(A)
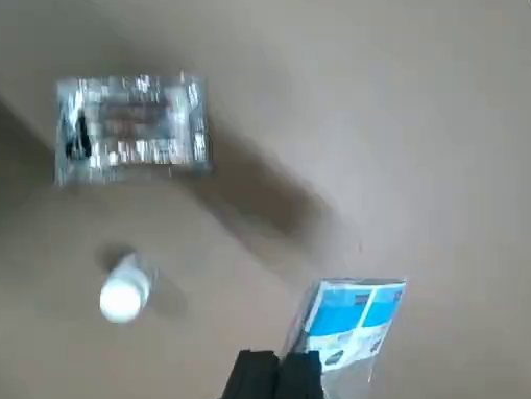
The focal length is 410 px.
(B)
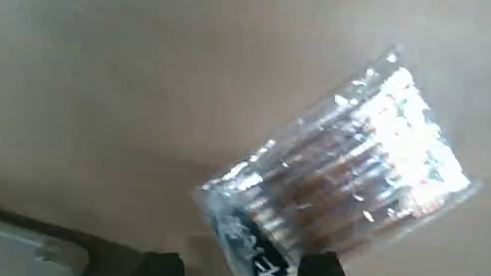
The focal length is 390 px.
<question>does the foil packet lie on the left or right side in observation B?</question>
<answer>Right.</answer>
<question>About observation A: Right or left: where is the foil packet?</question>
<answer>Left.</answer>
